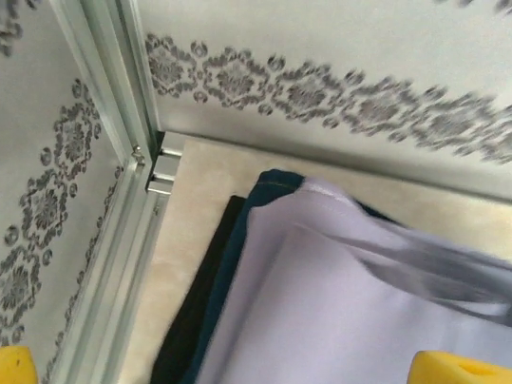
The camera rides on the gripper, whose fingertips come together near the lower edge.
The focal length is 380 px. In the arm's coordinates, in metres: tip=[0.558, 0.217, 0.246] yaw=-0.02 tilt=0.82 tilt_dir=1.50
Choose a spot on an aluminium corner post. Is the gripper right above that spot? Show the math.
Aluminium corner post: pixel (116, 86)
Going straight down, the gripper lands at: (206, 372)
Offset right in the image ≈ -0.079 m
Offset up in the image ≈ 0.217 m
Image right, in the arm's axes = (cos(yaw), sin(yaw)) = (cos(-0.02), sin(-0.02)) = (1.000, -0.020)
Image up, in the arm's axes = (-sin(yaw), cos(yaw)) = (0.020, 1.000)
Move = offset right × image right + offset up × image up = -0.079 × (1.000, -0.020) + 0.217 × (0.020, 1.000) = (-0.075, 0.219) m
Target = tip + move = (0.558, 0.217) + (-0.075, 0.219) = (0.483, 0.436) m
Distance to move = √((-0.075)² + 0.219²) = 0.231 m
Lined up (within 0.02 m)? 0.231 ≥ 0.02, so no
